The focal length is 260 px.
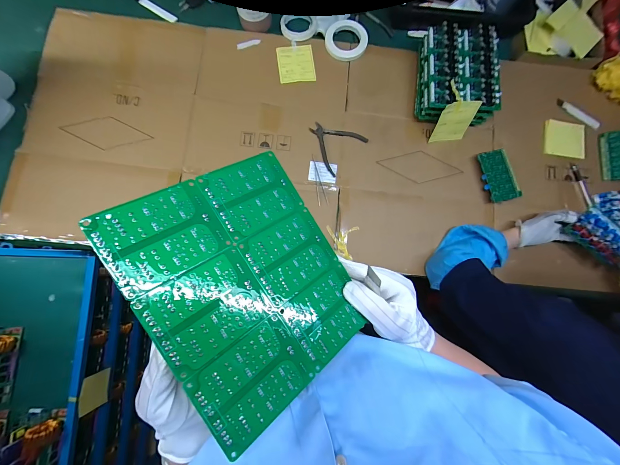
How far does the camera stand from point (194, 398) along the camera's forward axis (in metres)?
0.193

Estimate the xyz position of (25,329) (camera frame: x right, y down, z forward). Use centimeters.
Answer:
(-76.8, 26.2, 70.7)

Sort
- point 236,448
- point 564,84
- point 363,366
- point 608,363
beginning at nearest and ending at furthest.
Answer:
1. point 236,448
2. point 363,366
3. point 608,363
4. point 564,84

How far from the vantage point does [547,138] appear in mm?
677

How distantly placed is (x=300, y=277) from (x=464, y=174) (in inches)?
24.08

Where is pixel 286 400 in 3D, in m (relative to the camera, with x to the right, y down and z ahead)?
(-0.020, 0.142, 0.222)

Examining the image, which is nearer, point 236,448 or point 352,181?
point 236,448

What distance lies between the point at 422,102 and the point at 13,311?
120.7cm

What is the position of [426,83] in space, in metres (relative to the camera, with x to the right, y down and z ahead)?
(0.284, -0.363, 0.636)

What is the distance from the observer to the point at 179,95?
0.674m

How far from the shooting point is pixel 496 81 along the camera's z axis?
1.997 ft

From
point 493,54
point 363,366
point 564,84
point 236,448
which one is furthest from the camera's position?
point 564,84

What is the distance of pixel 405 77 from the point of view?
0.689 m

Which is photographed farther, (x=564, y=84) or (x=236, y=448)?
(x=564, y=84)

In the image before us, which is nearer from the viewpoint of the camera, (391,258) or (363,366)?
(363,366)

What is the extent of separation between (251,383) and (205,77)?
2.423ft

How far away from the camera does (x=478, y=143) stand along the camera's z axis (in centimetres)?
69.9

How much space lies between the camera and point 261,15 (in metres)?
0.660

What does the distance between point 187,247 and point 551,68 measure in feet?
3.349

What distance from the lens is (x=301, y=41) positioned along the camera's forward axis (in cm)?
69.9

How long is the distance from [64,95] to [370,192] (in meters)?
0.796

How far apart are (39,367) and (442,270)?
1075mm

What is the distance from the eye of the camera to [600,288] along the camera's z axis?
0.662 meters
